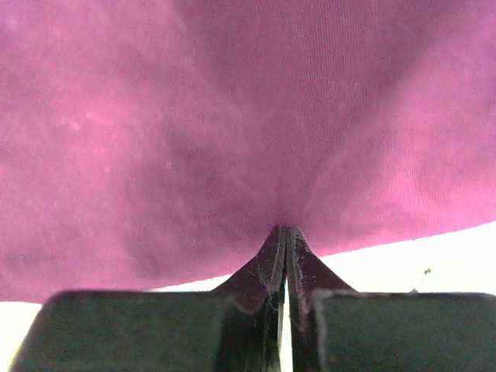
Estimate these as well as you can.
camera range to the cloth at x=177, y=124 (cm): 12
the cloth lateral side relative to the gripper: left
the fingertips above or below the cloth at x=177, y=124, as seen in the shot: below
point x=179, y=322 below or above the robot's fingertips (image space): below
